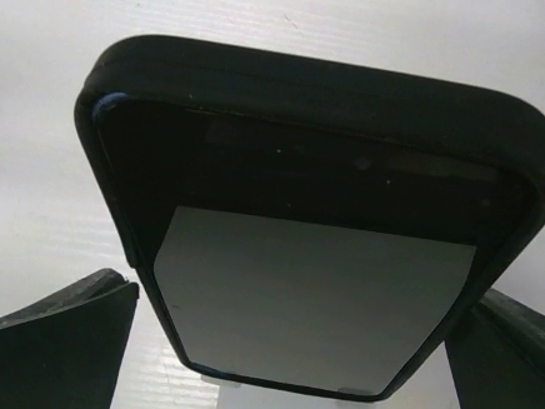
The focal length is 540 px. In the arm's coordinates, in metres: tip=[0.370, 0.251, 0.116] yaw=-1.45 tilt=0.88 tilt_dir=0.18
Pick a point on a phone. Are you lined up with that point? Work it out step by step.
Phone: at (331, 193)
Spot straight below the gripper: (284, 282)
Offset right in the image ≈ 0.013 m
Offset up in the image ≈ 0.022 m
Image right, in the arm's axes = (cos(yaw), sin(yaw)) = (cos(-1.45), sin(-1.45)) = (0.121, -0.993)
Image up, in the arm's axes = (-sin(yaw), cos(yaw)) = (0.993, 0.121)
Move = offset right × image right + offset up × image up = 0.013 × (0.121, -0.993) + 0.022 × (0.993, 0.121) = (0.023, -0.010) m
Goal = tip + move = (0.370, 0.251) + (0.023, -0.010) = (0.393, 0.241) m
Length of the move = √(0.023² + (-0.010)²) = 0.025 m
Lined up (within 0.02 m)? 0.025 ≥ 0.02, so no
